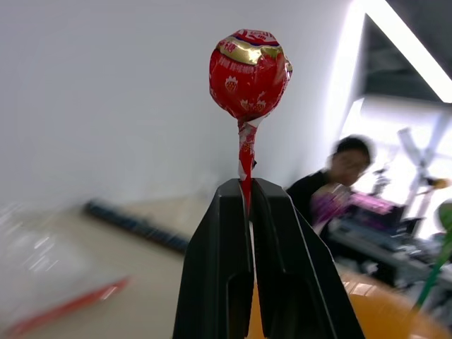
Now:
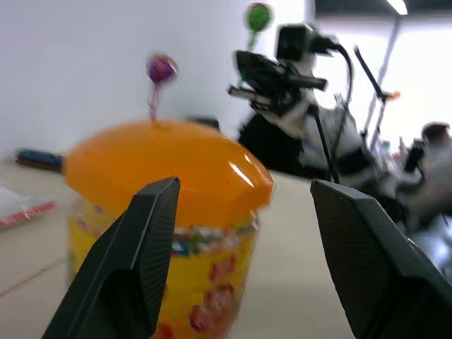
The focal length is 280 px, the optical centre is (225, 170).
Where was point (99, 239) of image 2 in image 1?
on the gripper
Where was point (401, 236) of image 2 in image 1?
on the gripper
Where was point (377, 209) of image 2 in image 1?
on the gripper
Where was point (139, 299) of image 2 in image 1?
on the gripper
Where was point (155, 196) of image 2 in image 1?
on the gripper
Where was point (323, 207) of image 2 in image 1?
on the gripper
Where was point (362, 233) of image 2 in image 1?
on the gripper
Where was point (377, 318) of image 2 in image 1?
on the gripper
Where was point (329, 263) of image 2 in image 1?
on the gripper
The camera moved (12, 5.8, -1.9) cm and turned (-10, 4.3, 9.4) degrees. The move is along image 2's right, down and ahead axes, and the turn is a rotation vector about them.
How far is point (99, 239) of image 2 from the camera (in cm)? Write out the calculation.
Match in image 1: it moves with the camera, so can't triangulate
Depth by eye: about 6.6 cm
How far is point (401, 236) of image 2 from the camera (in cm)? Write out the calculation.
Match in image 1: it moves with the camera, so can't triangulate
Depth by eye: about 6.4 cm
